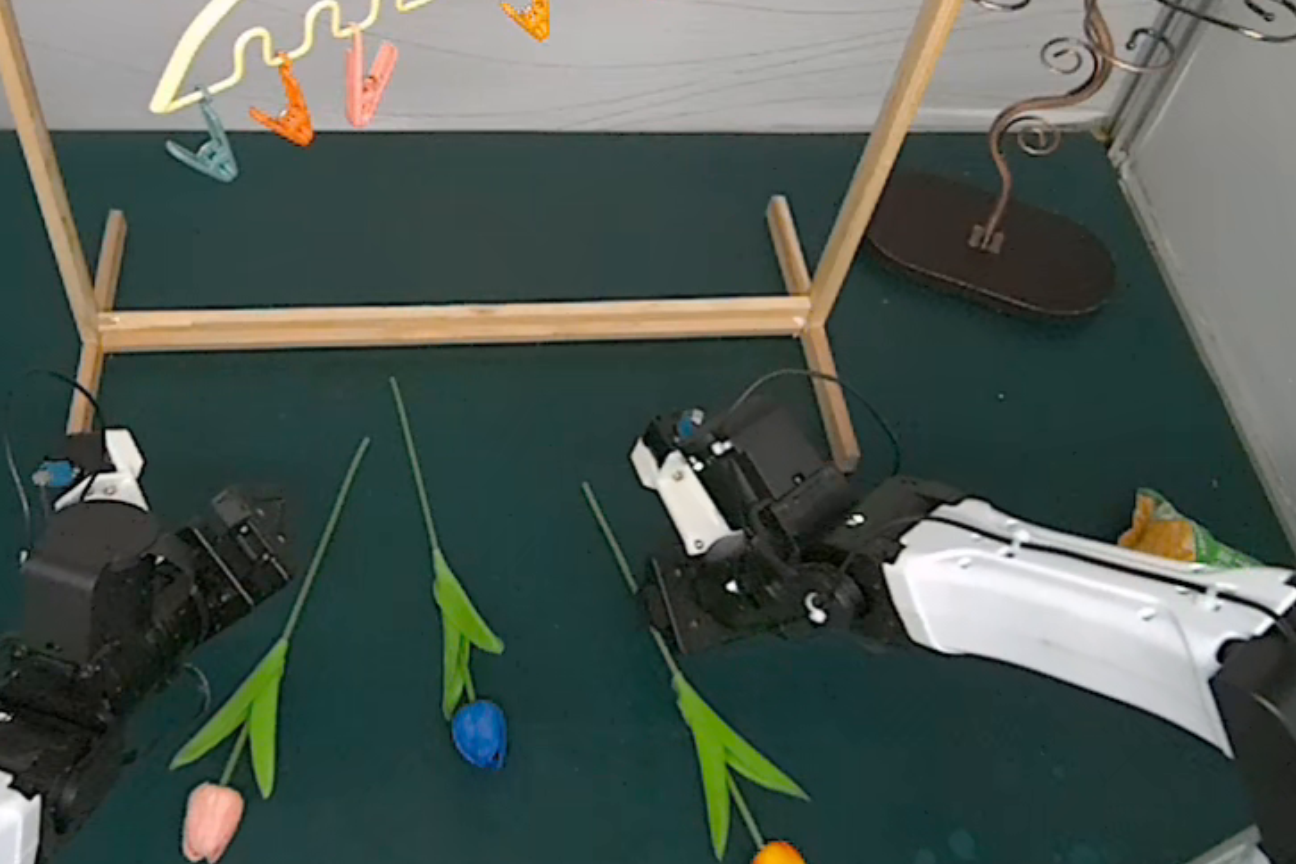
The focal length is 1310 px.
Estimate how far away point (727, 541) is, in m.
0.791
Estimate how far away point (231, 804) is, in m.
0.829
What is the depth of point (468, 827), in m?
0.848
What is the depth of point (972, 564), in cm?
60.7
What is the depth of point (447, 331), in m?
1.066
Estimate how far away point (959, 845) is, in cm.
83.5
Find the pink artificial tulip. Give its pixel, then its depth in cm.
(213, 814), 81.7 cm
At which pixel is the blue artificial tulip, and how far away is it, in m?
(481, 734), 0.853 m
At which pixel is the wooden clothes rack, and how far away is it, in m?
(108, 322), 1.061 m
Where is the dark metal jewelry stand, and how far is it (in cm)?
(948, 232), 114.5 cm
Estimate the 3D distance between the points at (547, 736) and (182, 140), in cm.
45.9
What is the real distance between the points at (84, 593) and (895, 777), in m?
0.546
